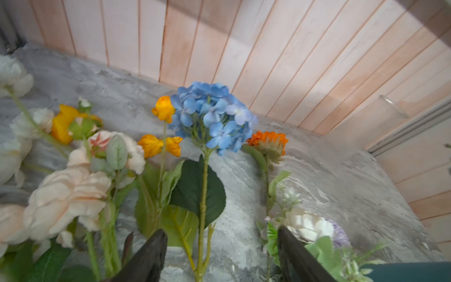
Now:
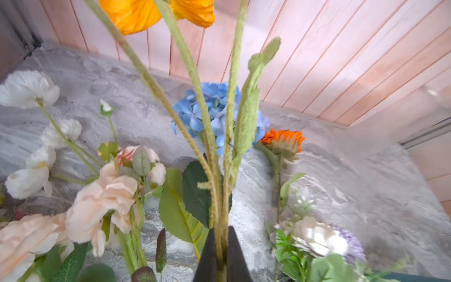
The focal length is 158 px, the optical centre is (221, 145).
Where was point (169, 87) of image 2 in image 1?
[158, 92]
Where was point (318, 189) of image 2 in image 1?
[303, 190]
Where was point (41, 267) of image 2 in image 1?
[11, 263]
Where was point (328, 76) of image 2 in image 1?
[305, 89]
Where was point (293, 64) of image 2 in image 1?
[274, 77]
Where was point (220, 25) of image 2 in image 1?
[208, 38]
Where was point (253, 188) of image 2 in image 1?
[242, 188]
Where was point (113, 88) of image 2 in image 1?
[101, 89]
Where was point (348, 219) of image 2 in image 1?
[332, 217]
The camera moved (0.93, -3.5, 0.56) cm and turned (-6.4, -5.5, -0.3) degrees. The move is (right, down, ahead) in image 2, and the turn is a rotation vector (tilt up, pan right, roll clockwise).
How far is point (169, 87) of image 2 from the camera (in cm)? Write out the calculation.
Same point in image 1: (158, 92)
Lens distortion: small
Corrected for the turn = (158, 92) rotated by (6.4, 5.5, 0.3) degrees = (173, 73)
Parallax in y = 73 - 87 = -14 px
Pixels from centre = 73 - 145 = -72 px
Depth = (focal length * move down - pixels from centre * move ahead) / parallax = (158 * (-3.5) - (-72) * 0.56) / (-14) = (-553 - (-40.32)) / (-14) = -512.68 / (-14) = 36.6 cm
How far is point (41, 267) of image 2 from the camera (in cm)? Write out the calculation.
Same point in image 1: (11, 263)
Lens distortion: small, but non-square pixels can throw off triangulation
Estimated depth ≈ 14.6 cm
